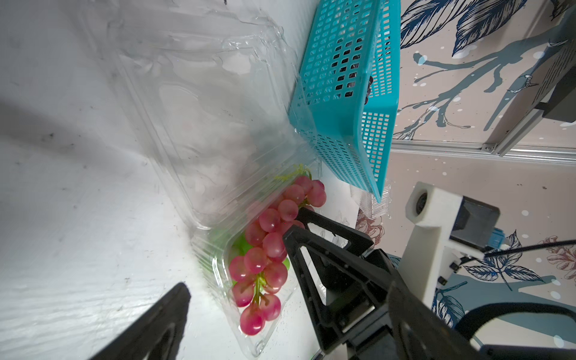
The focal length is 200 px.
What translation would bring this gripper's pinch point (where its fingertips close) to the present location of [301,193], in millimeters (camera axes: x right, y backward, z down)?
(14, -104, -34)

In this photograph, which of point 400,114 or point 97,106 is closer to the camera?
point 97,106

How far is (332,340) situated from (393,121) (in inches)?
19.41

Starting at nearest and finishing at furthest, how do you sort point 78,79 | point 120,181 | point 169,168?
point 78,79 → point 120,181 → point 169,168

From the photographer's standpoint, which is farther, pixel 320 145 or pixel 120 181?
pixel 320 145

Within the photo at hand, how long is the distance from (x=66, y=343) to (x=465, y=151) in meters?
1.028

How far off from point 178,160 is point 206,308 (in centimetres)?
14.1

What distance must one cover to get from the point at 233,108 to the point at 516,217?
2.970 feet

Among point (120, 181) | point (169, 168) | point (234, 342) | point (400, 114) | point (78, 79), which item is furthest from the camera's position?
point (400, 114)

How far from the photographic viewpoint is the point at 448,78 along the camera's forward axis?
543 mm

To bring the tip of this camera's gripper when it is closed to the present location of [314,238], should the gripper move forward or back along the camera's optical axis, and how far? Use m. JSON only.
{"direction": "forward", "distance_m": 0.054}

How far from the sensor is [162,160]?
14.5 centimetres

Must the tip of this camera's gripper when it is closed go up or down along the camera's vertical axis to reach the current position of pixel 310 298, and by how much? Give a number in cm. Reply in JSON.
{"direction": "down", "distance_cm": 3.4}

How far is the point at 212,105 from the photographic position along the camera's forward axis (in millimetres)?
173

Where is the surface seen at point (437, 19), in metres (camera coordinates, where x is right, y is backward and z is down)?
(0.318, -0.424, -0.308)

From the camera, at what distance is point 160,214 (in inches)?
5.85

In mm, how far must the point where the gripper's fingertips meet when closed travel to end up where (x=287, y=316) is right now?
326

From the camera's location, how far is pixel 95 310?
123mm

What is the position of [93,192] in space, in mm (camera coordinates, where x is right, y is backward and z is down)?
(-110, -115, 9)

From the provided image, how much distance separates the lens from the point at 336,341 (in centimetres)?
13.6

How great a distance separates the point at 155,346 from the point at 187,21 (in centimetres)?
18.1

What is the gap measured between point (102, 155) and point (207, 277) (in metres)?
0.131

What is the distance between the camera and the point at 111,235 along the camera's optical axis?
0.125 m

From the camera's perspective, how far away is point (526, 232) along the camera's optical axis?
24.03 inches

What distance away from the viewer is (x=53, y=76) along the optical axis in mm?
96

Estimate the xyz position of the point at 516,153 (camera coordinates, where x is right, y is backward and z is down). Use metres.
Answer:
(0.766, -0.672, -0.070)

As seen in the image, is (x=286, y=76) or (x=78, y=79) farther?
(x=286, y=76)
